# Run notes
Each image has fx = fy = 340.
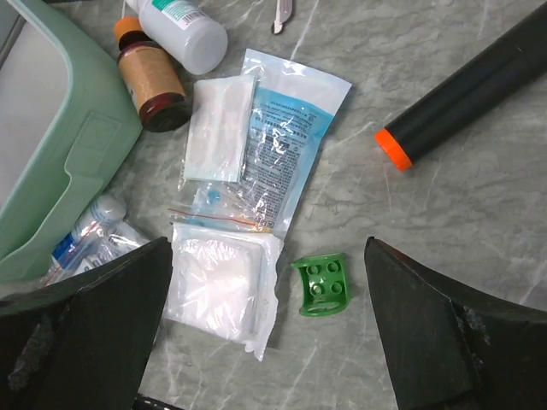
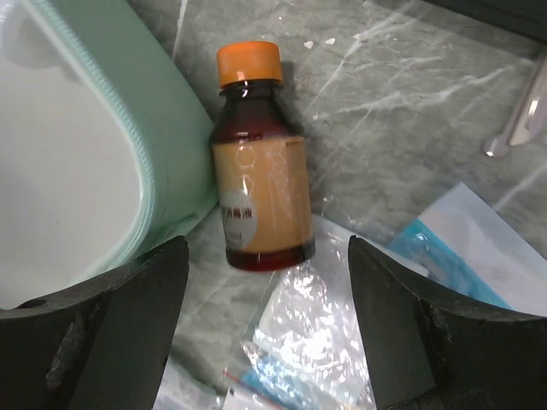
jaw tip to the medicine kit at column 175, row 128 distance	6.2 centimeters
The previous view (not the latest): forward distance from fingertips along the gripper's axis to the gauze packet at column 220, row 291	4.2 centimeters
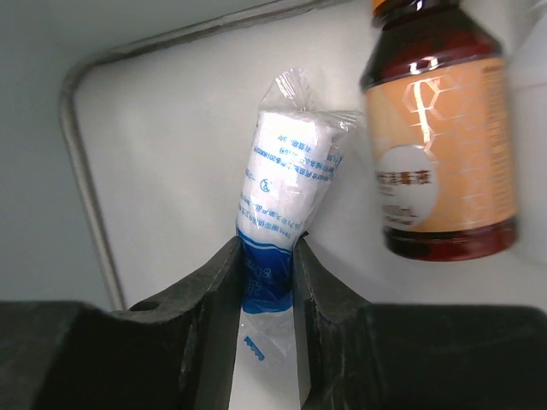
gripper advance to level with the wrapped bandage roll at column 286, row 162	0.6 centimeters
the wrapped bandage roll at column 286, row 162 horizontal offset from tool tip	right 0.8 centimeters
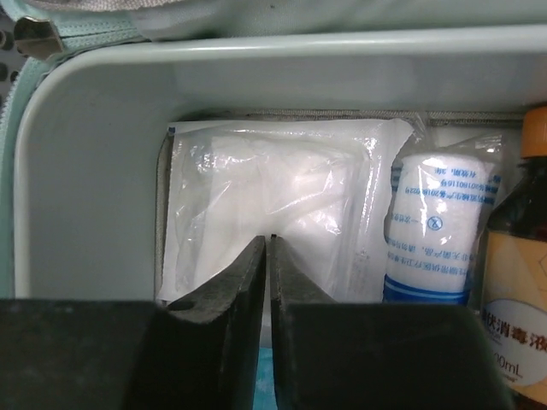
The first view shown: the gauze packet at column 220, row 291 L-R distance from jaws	left 4.5 centimeters
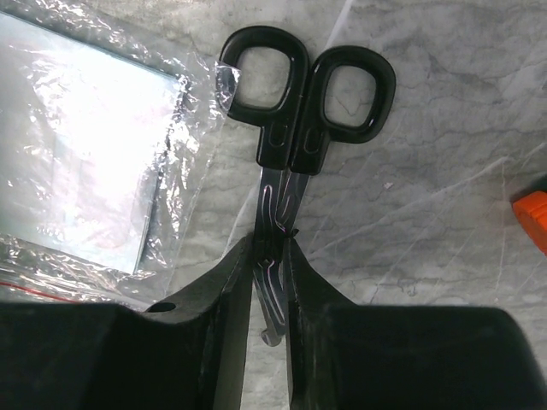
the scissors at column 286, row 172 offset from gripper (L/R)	right 0.8 centimeters
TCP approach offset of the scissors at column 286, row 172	1.3 centimeters
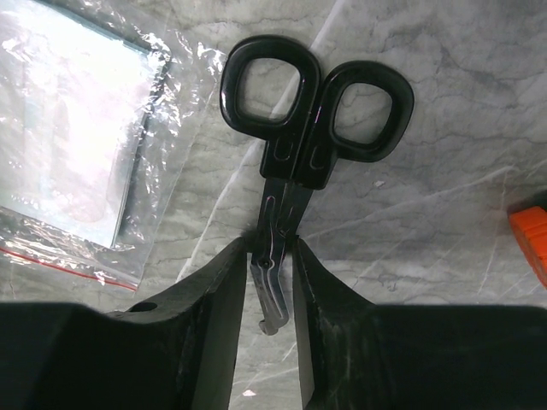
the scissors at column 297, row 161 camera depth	12.2 centimeters
